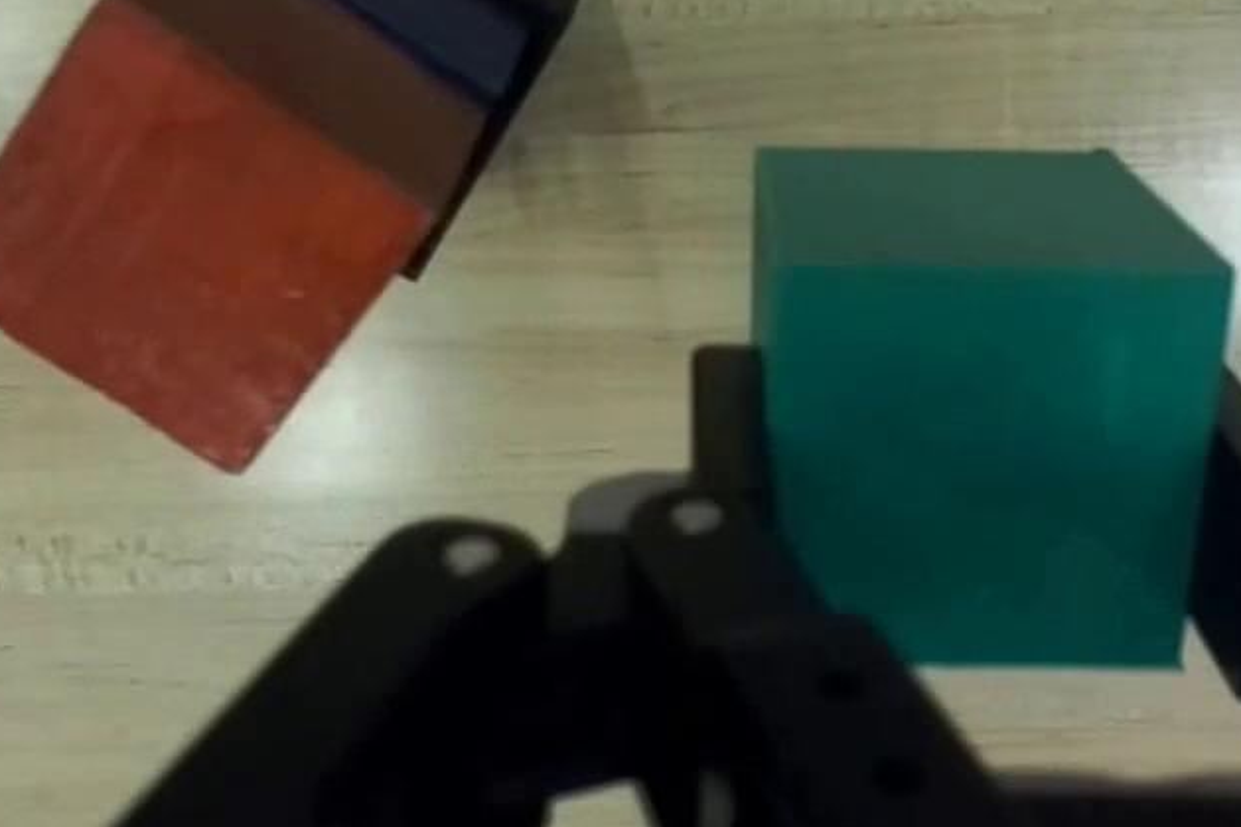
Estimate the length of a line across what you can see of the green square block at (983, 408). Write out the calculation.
Physical size: about 4.5 cm
Opposite edges: (764, 406), (1218, 411)
Size in pixels = sqrt((1218 - 764)^2 + (411 - 406)^2) = 454 px
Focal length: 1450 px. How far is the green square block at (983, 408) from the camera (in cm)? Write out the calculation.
Depth = focal length * physical size / size in pixels = 1450 * 4.5 / 454 = 14.4 cm
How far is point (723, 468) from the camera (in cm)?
13.5
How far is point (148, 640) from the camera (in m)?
0.413
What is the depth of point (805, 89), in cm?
34.7
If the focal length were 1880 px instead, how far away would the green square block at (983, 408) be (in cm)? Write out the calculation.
Depth = focal length * physical size / size in pixels = 1880 * 4.5 / 454 = 18.6 cm
